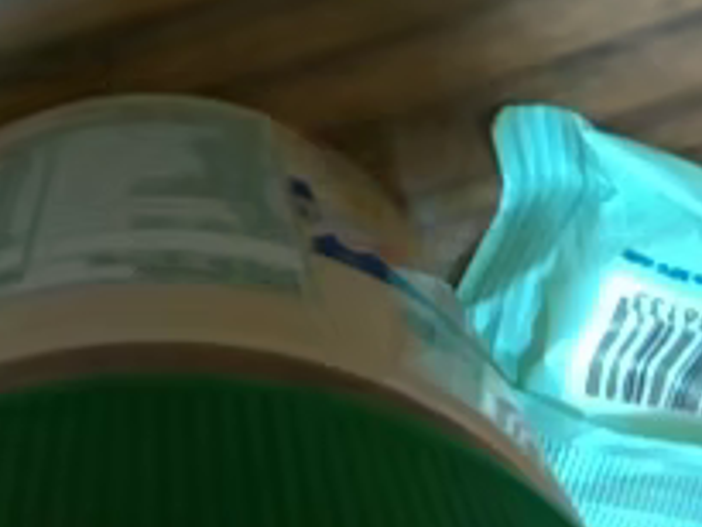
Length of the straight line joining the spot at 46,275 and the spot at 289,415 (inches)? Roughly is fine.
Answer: 1
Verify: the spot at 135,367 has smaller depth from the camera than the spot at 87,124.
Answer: yes
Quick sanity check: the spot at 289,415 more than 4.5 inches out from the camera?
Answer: no
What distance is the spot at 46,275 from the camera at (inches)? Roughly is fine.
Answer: 3
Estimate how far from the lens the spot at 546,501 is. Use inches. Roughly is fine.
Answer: 3
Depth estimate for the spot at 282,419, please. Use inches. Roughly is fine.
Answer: 3
